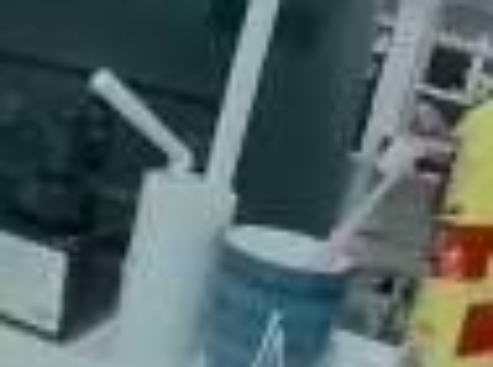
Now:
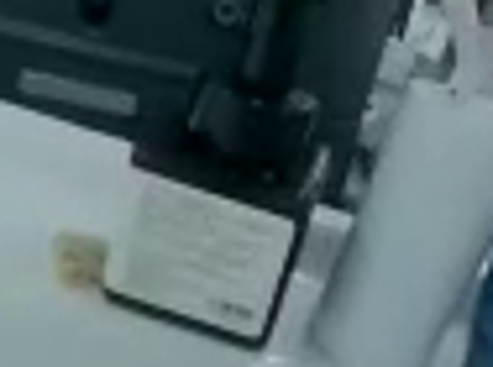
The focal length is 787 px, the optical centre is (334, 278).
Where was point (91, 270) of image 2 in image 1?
out of view
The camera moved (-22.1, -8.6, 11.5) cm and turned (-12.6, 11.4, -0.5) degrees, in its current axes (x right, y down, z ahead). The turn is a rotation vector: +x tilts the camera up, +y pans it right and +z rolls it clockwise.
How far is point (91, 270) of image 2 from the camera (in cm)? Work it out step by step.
Match in image 1: out of view, so can't triangulate
Depth ≈ 31.0 cm
